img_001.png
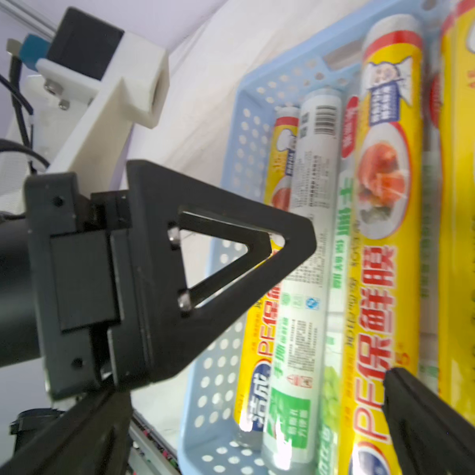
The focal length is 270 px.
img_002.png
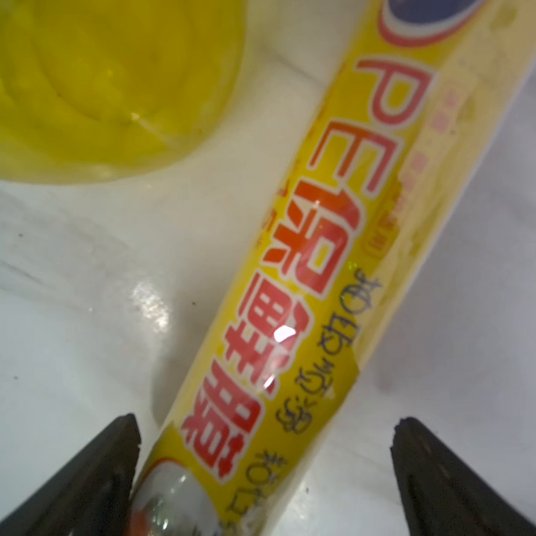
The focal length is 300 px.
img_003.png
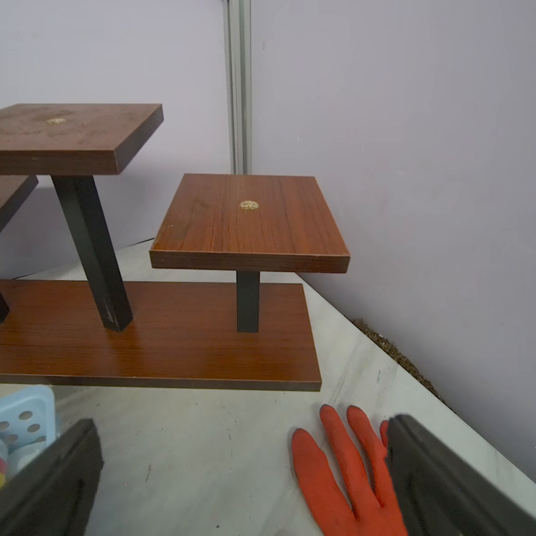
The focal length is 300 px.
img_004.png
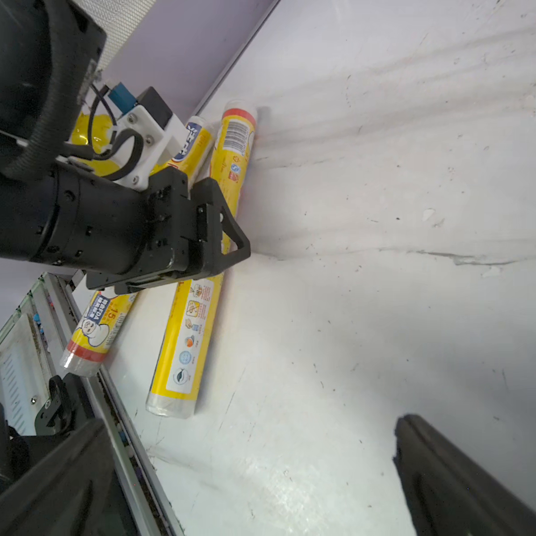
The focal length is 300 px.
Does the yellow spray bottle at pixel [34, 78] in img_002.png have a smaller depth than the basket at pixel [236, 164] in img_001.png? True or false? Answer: true
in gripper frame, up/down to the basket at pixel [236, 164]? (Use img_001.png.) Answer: up: 0.024 meters
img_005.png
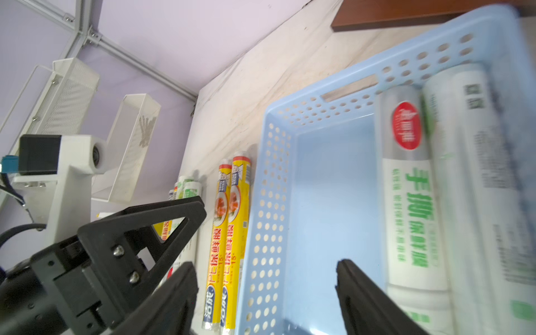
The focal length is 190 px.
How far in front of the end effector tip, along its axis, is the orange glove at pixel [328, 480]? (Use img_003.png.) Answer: 0.081 meters
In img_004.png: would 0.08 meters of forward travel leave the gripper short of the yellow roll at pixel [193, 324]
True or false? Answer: true
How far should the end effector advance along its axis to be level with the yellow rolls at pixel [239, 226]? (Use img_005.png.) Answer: 0.209 meters
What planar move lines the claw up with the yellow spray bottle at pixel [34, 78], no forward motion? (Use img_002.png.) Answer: left: 0.071 meters, up: 0.094 meters
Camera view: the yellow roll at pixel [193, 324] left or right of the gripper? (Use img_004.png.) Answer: left
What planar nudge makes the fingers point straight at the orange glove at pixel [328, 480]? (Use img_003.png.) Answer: right: 0.069 meters, down: 0.166 meters
